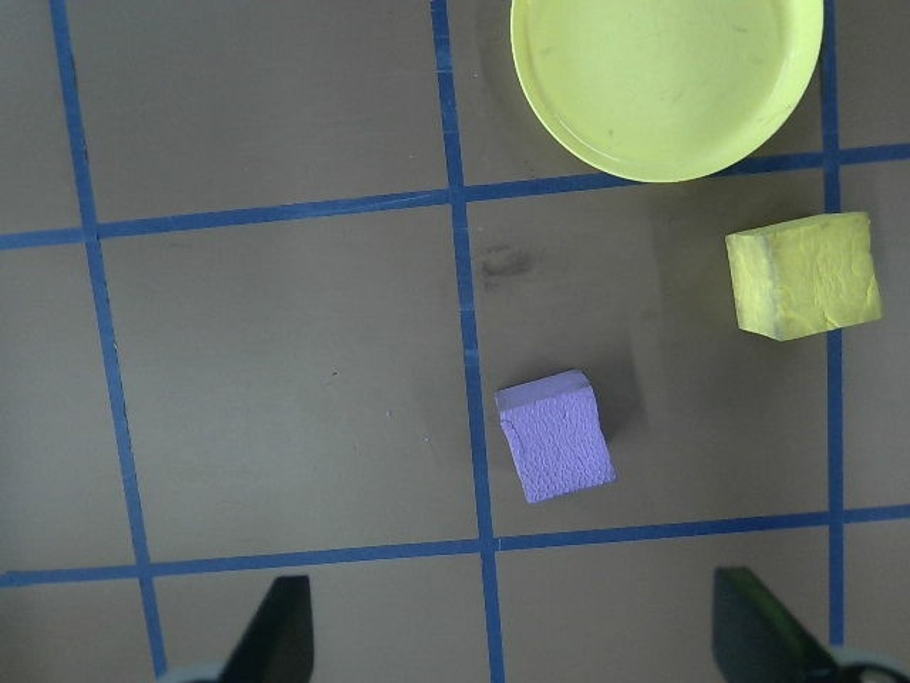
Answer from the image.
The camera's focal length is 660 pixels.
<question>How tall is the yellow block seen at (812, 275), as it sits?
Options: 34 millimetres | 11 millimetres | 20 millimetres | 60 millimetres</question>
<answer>60 millimetres</answer>
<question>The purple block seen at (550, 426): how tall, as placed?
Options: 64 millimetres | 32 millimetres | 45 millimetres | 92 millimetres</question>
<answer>64 millimetres</answer>
